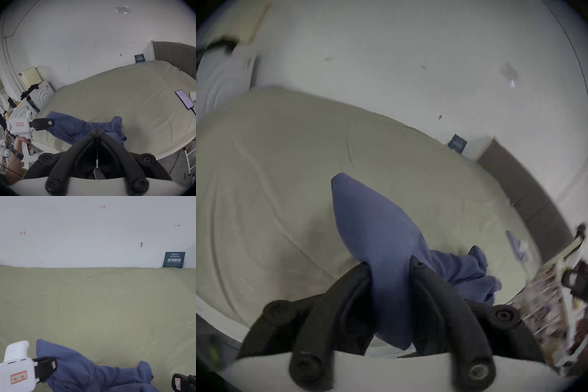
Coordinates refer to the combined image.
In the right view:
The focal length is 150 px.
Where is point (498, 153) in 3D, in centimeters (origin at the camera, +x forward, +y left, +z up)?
(104.6, -95.5, 38.5)

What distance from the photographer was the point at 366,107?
3.033 ft

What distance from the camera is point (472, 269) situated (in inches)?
10.57

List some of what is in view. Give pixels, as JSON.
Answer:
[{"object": "blue short-sleeved shirt", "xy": [377, 233]}]

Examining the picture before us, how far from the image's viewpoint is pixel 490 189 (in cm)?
83.4

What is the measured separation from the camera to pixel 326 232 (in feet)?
0.79

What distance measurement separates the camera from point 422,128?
109.3cm

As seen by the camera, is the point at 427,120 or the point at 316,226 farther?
the point at 427,120

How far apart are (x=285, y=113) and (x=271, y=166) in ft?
1.14

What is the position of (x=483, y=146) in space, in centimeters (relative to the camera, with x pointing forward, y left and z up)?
(123.1, -92.7, 50.3)

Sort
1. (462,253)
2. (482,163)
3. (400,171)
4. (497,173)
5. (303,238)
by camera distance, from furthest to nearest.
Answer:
(482,163) → (497,173) → (400,171) → (462,253) → (303,238)

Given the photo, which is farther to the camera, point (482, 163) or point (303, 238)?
point (482, 163)

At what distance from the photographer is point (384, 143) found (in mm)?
585

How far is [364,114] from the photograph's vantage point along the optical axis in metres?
0.79

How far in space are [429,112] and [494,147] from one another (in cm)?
69.8

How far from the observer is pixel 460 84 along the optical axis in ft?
2.69

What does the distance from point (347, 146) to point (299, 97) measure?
1.939 ft

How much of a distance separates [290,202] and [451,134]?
4.248ft
